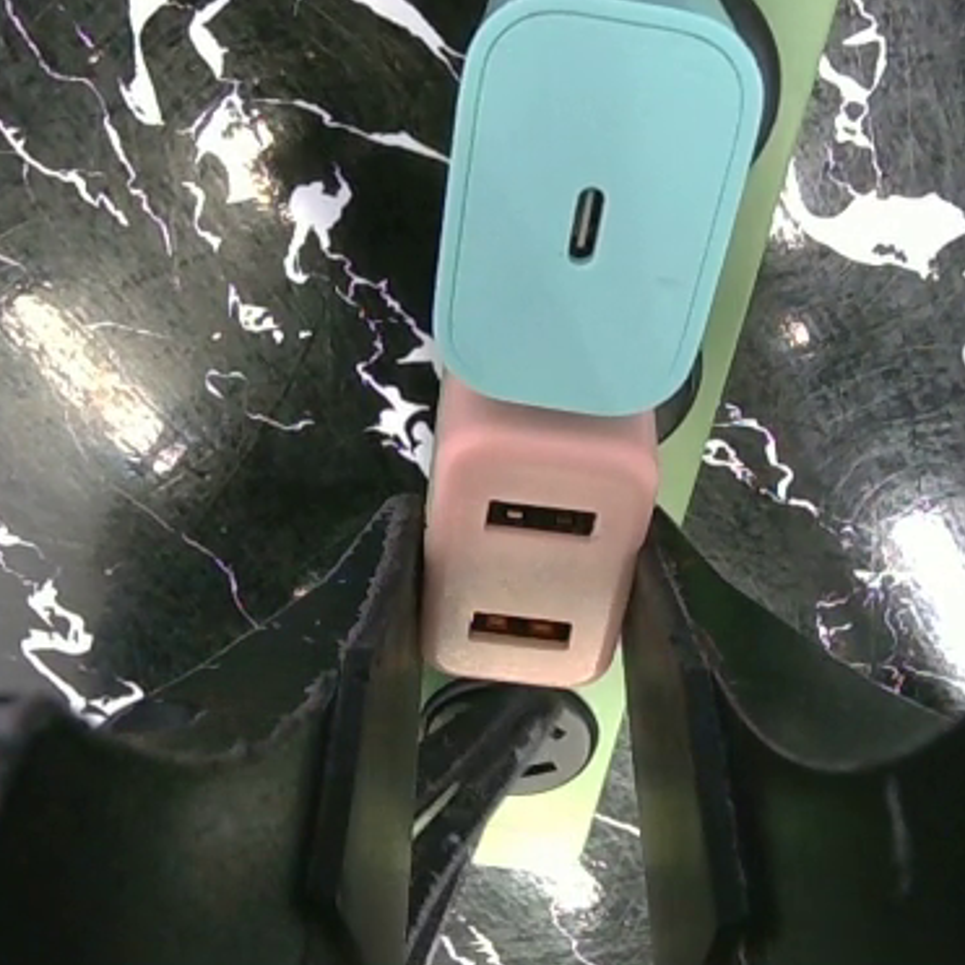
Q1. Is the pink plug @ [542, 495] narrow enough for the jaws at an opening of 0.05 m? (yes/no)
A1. Yes.

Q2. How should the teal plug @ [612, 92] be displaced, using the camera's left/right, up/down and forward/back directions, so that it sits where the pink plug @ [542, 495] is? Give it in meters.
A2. 0.007 m left, 0.040 m down and 0.020 m forward.

